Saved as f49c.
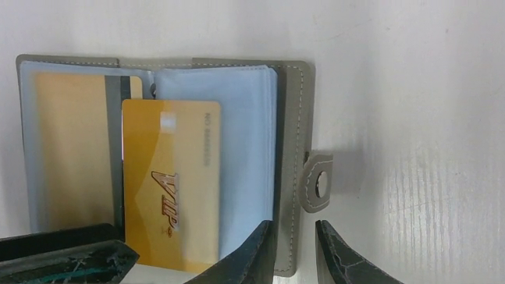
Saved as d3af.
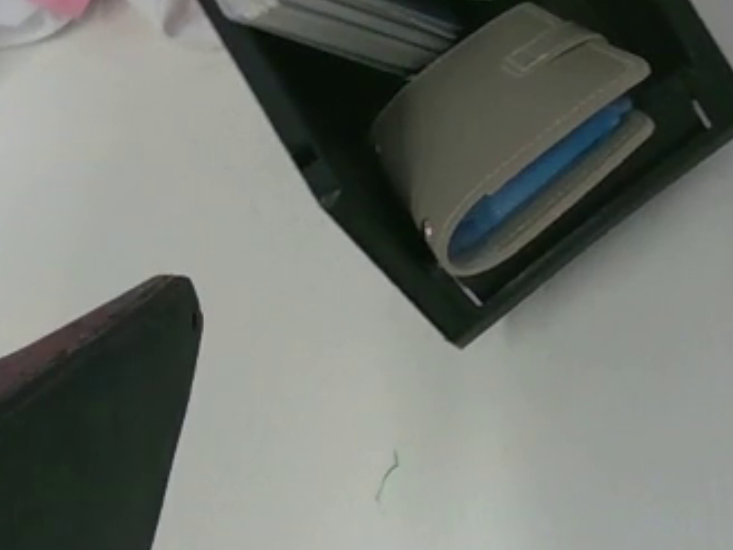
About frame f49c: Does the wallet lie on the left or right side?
left

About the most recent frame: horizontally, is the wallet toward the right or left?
right

